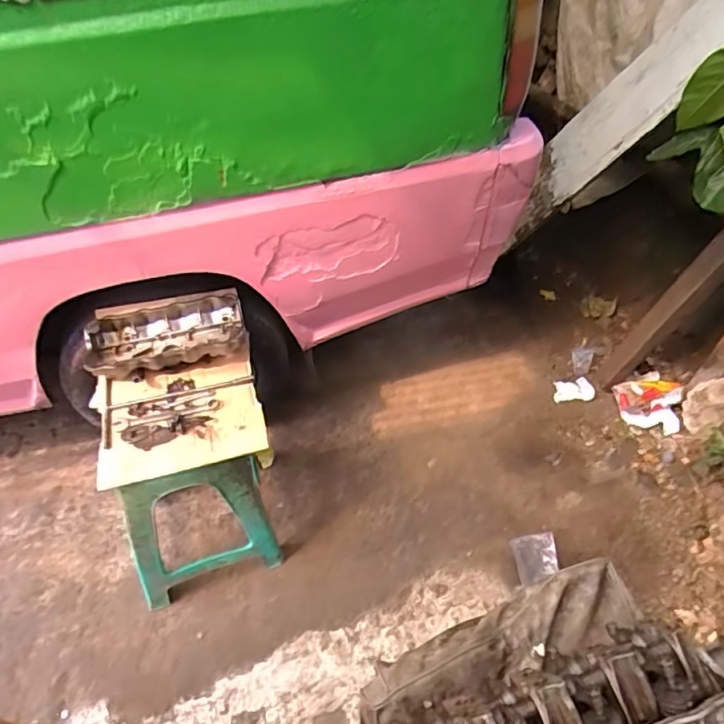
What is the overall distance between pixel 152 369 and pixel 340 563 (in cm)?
67.0

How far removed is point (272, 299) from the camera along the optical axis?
48.80 inches

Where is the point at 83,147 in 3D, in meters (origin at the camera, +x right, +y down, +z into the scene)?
(-0.457, -0.351, 0.890)

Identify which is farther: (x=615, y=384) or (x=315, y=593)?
(x=615, y=384)

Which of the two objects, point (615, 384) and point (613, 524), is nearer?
point (613, 524)

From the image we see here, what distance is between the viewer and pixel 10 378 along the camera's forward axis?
3.900 ft

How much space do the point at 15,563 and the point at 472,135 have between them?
56.23 inches

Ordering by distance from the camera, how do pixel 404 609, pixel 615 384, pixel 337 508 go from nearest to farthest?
1. pixel 404 609
2. pixel 337 508
3. pixel 615 384

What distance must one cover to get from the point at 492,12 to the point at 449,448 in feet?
3.47

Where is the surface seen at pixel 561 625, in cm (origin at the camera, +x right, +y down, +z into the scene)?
(27.0, 35.6, 73.2)

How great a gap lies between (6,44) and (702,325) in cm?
182.3

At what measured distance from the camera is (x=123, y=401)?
1.09 m

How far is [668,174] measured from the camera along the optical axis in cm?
174.7

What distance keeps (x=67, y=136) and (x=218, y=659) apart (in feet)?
3.58

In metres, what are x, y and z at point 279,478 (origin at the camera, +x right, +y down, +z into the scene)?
(-0.226, 0.321, 1.494)

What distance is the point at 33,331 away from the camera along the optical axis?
1122 millimetres

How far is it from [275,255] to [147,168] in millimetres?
296

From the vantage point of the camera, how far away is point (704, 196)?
4.168 feet

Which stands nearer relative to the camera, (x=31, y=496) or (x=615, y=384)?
(x=31, y=496)

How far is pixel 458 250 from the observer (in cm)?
126.4

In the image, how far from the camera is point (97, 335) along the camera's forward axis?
1.12m

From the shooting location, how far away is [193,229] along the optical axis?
104.5 cm

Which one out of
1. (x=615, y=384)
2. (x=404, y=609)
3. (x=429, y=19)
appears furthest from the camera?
(x=615, y=384)
